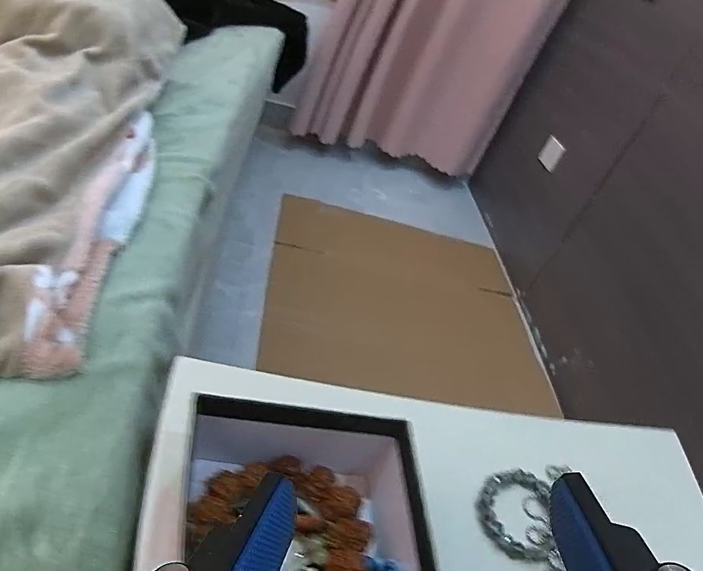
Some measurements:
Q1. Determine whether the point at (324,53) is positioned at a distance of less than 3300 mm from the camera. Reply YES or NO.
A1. YES

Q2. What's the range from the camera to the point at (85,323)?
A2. Looks like 27.4 cm.

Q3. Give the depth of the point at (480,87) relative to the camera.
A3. Close to 145.2 cm.

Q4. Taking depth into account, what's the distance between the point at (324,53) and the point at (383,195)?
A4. The distance is about 50.3 cm.

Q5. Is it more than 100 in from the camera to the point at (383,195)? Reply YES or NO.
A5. NO

